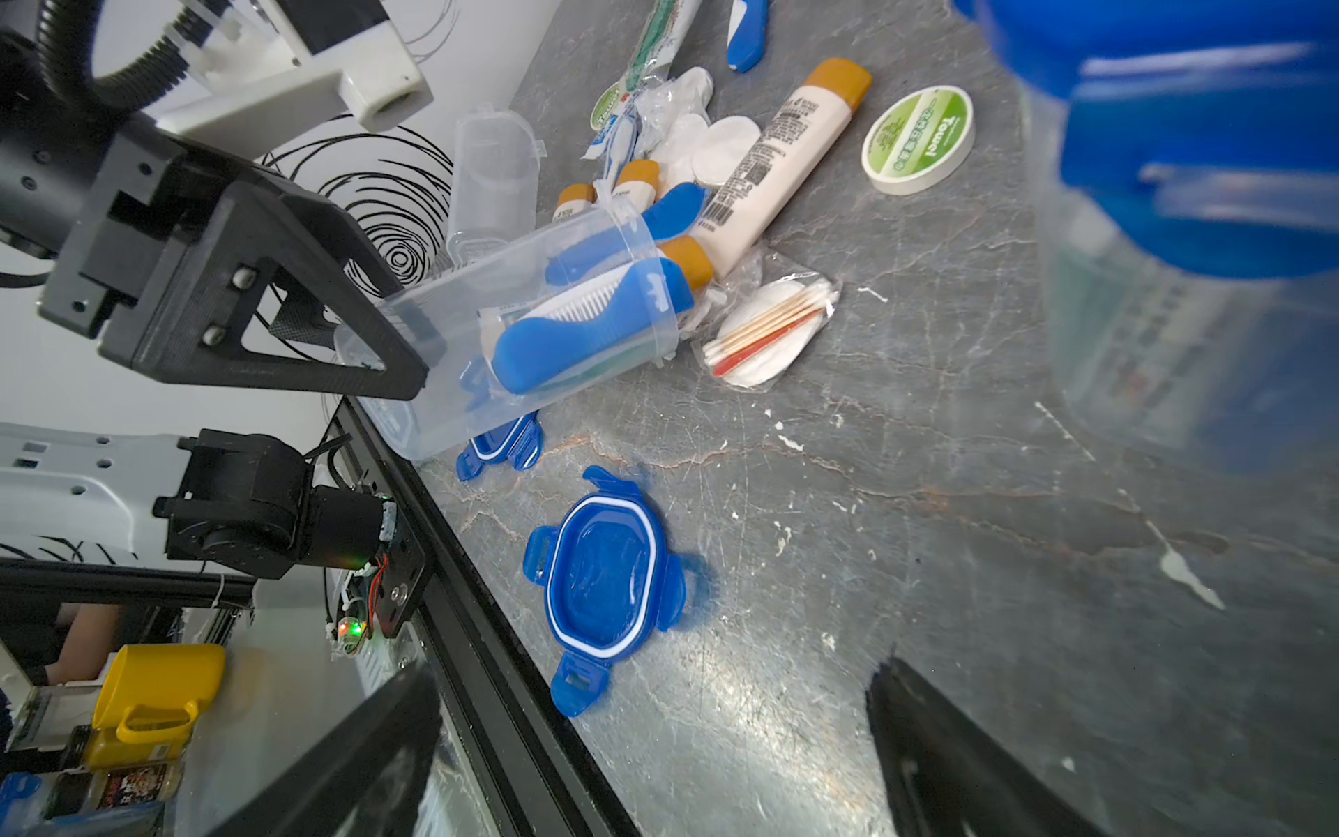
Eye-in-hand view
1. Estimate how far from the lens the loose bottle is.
23.9 centimeters.
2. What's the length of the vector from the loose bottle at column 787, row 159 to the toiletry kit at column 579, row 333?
13.8 centimeters.
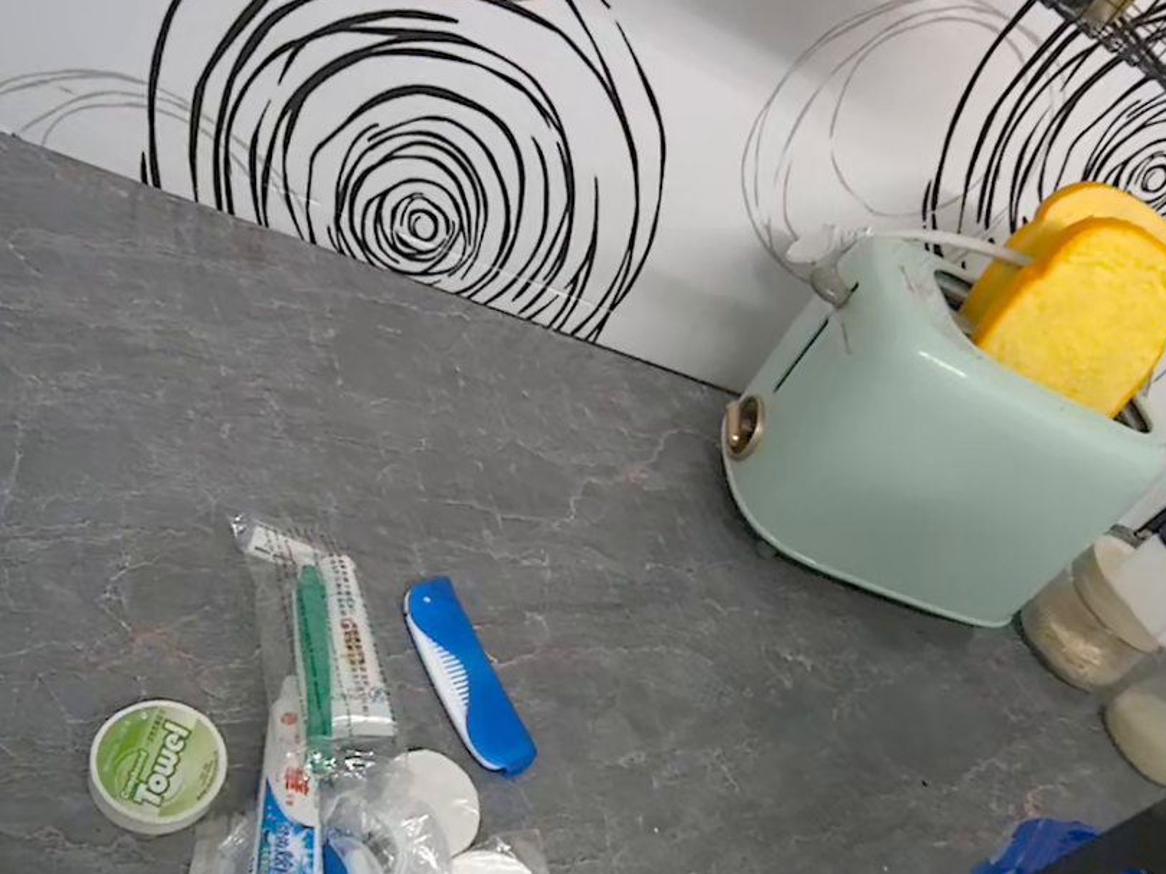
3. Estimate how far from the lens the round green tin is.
34.9 centimeters.
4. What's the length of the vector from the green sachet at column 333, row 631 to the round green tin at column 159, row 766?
8.1 centimeters.
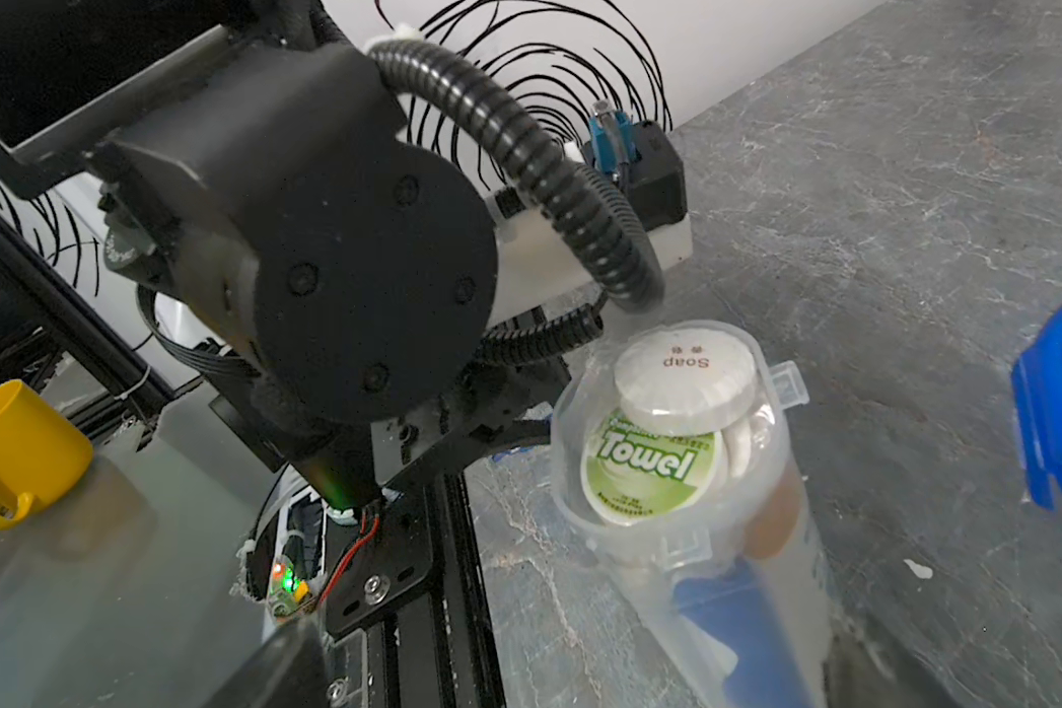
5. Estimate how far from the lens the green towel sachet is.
20.4 centimeters.
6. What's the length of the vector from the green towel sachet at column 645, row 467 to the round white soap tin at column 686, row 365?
3.2 centimeters.
